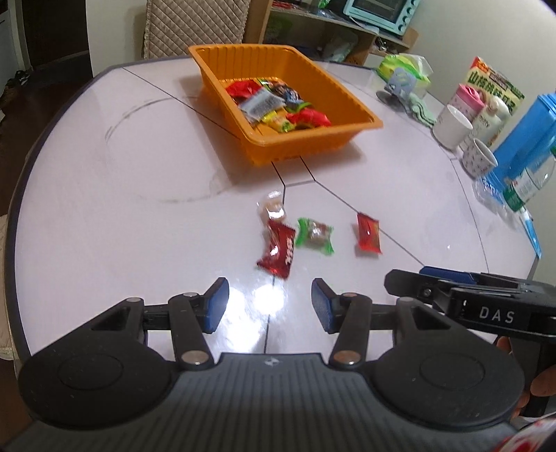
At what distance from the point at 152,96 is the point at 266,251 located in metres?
0.319

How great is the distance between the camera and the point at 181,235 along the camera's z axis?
0.251 meters

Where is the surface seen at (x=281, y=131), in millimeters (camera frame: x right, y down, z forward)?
(14, -128, 359)

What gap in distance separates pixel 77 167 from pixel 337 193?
34.5 cm

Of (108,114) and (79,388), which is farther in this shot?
(108,114)

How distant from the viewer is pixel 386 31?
106.3 centimetres

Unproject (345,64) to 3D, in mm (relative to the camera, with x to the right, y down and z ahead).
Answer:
(212, -448, 631)

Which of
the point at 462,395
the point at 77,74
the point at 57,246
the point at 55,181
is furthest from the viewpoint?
the point at 77,74

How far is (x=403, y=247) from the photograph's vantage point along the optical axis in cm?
31.1

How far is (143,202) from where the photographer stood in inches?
10.23

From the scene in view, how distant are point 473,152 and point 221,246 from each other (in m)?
0.575

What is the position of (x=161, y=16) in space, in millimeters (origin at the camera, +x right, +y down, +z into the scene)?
(-439, -808, 720)

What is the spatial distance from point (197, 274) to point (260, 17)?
1019 mm

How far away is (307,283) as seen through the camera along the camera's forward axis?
0.255 meters

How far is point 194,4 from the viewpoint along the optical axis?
0.736m

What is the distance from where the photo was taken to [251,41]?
2.994 feet

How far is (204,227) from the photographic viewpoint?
0.262 metres

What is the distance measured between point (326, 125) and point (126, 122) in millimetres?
294

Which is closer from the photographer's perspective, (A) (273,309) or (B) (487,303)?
(B) (487,303)

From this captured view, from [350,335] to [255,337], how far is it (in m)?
0.165

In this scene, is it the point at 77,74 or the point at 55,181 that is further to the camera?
the point at 77,74

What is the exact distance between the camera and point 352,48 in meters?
1.113

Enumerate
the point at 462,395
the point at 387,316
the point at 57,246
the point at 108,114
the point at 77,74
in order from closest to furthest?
the point at 462,395
the point at 387,316
the point at 57,246
the point at 108,114
the point at 77,74
